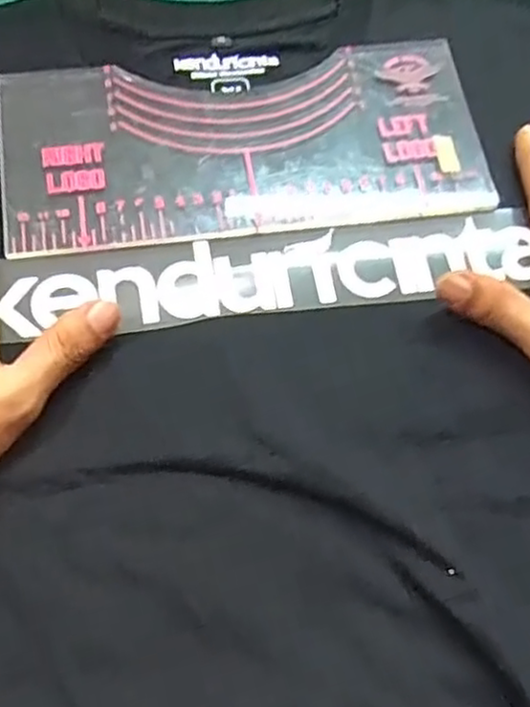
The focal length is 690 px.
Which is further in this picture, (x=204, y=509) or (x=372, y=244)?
(x=372, y=244)

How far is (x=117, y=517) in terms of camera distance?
29.5 cm

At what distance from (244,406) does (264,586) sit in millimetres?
81

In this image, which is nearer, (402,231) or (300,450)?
(300,450)

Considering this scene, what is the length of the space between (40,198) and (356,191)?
16.5cm

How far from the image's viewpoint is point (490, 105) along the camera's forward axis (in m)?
0.404

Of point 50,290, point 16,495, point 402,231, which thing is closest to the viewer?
point 16,495

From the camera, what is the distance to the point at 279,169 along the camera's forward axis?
375mm

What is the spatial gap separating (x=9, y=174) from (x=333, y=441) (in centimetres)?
21.6

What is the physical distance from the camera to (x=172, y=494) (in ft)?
0.985

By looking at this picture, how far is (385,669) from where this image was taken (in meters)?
0.276

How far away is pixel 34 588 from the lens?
0.280 m

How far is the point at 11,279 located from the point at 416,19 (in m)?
0.282

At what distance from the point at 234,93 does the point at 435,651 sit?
12.08 inches

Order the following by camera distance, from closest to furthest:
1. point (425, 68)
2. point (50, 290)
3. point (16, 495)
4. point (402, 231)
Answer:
point (16, 495), point (50, 290), point (402, 231), point (425, 68)

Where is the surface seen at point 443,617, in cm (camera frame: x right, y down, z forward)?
(7.4, 11.0, 28.6)

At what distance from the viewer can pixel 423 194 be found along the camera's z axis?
381mm

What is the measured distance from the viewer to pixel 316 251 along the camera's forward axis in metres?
0.361

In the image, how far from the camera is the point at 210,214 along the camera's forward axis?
0.361 metres

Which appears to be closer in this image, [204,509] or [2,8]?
[204,509]

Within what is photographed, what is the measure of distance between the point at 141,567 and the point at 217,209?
0.184 m

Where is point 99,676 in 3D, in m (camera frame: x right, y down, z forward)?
(-0.067, 0.131, 0.270)

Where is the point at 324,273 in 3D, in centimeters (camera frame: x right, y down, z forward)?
(3.0, -4.1, 35.5)
